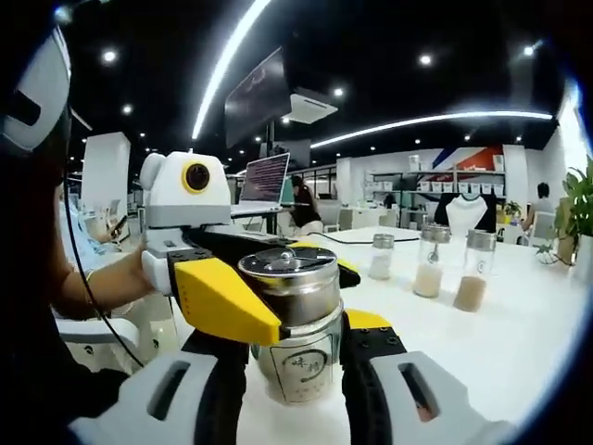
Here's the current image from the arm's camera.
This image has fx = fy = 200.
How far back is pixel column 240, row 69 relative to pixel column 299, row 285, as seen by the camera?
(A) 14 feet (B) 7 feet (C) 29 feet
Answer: (B) 7 feet
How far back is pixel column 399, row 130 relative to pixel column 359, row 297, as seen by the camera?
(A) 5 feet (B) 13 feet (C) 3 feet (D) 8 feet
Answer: (B) 13 feet
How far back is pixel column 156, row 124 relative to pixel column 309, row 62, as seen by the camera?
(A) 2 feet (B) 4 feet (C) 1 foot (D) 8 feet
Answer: (B) 4 feet
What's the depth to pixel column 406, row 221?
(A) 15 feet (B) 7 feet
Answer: (A) 15 feet
